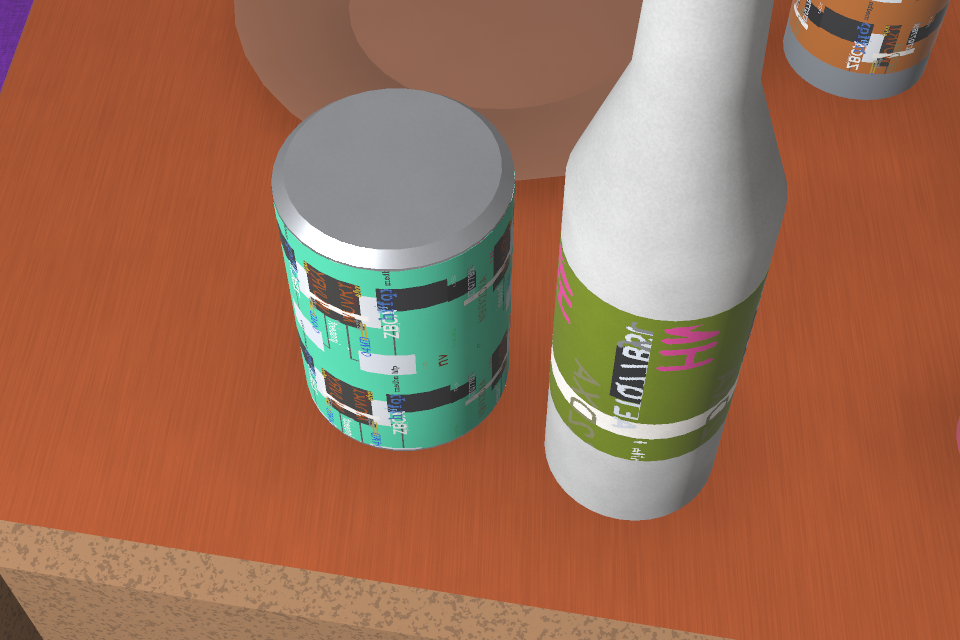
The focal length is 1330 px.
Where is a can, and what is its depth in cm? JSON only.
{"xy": [399, 263], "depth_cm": 38.3}
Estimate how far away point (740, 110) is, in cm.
32.1
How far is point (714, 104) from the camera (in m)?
0.315
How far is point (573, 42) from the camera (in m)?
0.589
